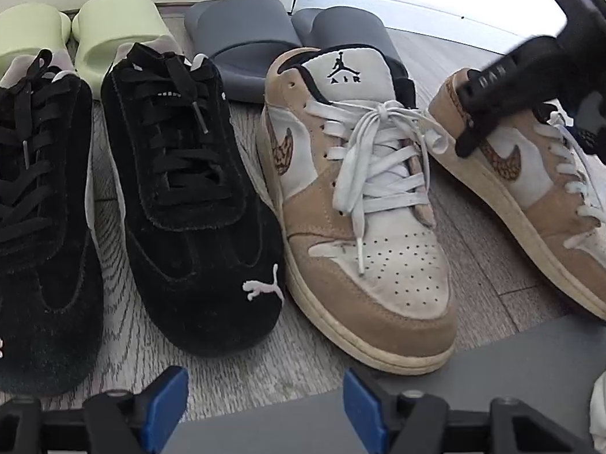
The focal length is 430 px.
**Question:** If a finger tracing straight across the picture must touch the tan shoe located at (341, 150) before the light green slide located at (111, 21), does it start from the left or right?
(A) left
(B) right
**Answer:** (B)

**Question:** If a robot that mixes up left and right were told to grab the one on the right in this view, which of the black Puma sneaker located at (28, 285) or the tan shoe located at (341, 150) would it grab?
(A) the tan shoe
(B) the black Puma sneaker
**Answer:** (B)

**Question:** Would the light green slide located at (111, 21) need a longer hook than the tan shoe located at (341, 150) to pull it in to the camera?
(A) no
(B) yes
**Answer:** (B)

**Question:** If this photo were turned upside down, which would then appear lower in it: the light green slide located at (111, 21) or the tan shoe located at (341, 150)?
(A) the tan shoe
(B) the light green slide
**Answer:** (B)

